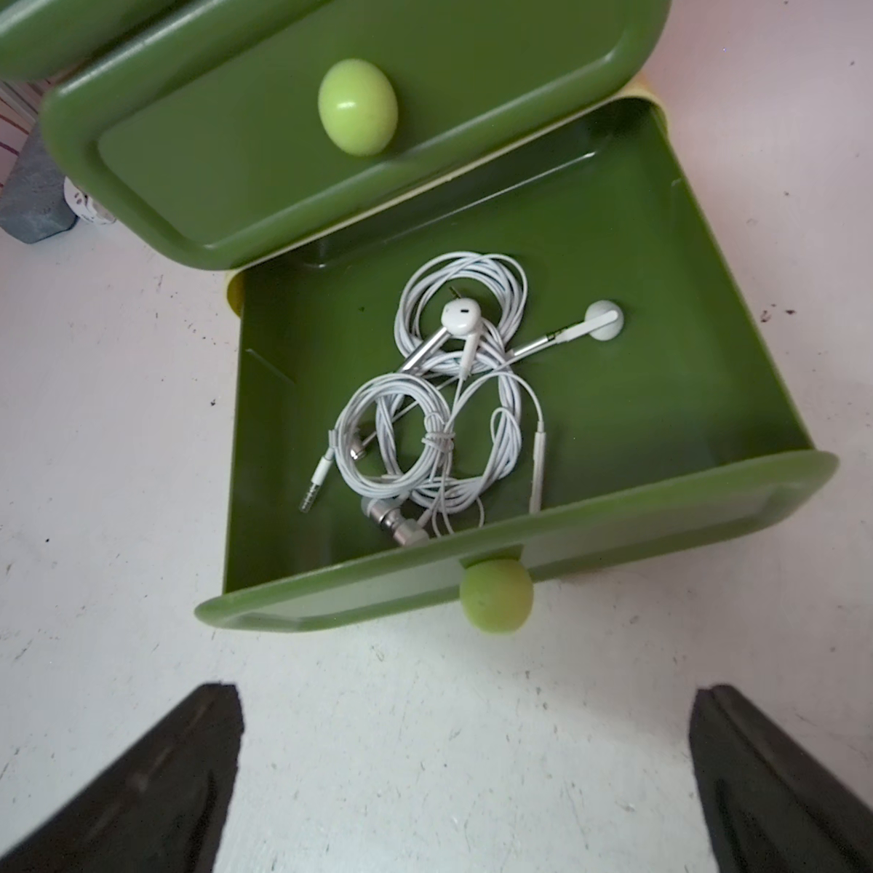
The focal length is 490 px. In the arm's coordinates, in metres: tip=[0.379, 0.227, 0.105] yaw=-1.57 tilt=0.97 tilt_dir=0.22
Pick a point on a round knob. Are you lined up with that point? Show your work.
Round knob: at (354, 92)
Where the gripper would land if lowered vertically: (555, 710)
Gap right in the image ≈ -0.030 m
Gap up in the image ≈ 0.152 m
Image right, in the arm's axes = (cos(yaw), sin(yaw)) = (cos(-1.57), sin(-1.57)) = (0.001, -1.000)
Image up, in the arm's axes = (-sin(yaw), cos(yaw)) = (1.000, 0.001)
Move = gap right * image right + gap up * image up = -0.030 * (0.001, -1.000) + 0.152 * (1.000, 0.001) = (0.152, 0.030) m
Goal = tip + move = (0.379, 0.227) + (0.152, 0.030) = (0.531, 0.257) m
Distance to move = sqrt(0.152^2 + 0.030^2) = 0.155 m
Lined up (within 0.02 m)? 0.155 >= 0.02, so no
